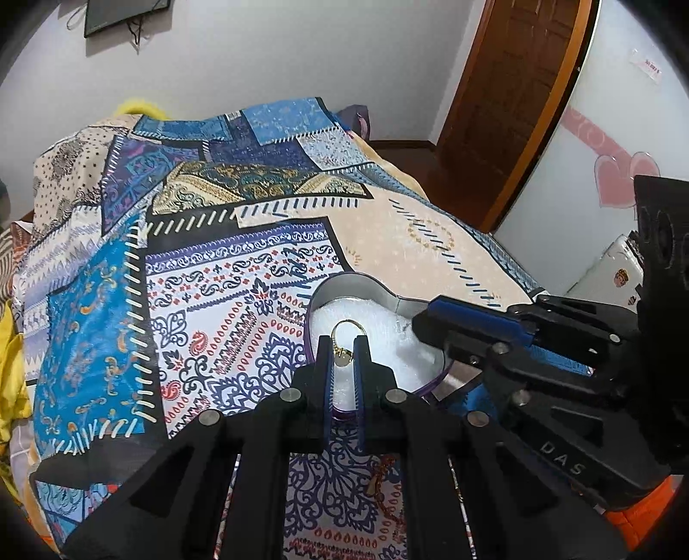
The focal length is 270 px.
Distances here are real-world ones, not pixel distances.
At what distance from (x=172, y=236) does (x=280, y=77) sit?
4.209 ft

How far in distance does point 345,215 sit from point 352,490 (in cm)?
23.3

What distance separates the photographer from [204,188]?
0.218m

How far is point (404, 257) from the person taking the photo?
9.50 inches

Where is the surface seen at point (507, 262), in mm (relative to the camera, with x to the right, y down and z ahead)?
(197, -19, 277)

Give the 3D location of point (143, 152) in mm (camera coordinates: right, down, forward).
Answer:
(-345, -214, 315)

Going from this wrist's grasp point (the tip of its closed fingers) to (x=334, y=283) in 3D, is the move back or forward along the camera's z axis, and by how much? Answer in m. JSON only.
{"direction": "forward", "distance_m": 0.050}

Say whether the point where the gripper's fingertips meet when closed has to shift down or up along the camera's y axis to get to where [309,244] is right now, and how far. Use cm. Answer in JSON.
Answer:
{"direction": "up", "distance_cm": 6.4}

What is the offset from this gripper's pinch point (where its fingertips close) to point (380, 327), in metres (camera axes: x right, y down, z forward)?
(0.024, -0.002, 0.044)

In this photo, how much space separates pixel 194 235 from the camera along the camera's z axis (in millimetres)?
193

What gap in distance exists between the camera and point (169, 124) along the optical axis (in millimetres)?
499

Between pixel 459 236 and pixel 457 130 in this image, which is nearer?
pixel 459 236

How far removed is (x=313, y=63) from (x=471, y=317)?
1463mm

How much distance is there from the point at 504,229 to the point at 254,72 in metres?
1.415

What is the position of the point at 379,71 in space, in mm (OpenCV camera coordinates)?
(204, -1238, 1226)

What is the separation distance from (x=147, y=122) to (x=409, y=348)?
29.40 inches

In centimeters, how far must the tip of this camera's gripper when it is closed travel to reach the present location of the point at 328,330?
3.8

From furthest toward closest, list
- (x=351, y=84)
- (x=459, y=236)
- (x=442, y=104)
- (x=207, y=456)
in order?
(x=442, y=104)
(x=351, y=84)
(x=459, y=236)
(x=207, y=456)

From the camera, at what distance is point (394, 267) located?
233 mm

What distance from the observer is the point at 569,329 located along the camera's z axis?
95 mm

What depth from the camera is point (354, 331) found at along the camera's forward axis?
16.9 cm

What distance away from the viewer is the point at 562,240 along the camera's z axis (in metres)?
0.827

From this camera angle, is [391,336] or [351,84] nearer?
[391,336]

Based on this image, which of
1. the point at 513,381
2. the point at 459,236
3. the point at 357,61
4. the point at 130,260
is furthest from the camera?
the point at 357,61

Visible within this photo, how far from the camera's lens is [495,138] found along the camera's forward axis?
4.630 ft

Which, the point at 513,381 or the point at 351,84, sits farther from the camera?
the point at 351,84

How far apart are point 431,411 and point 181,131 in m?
0.726
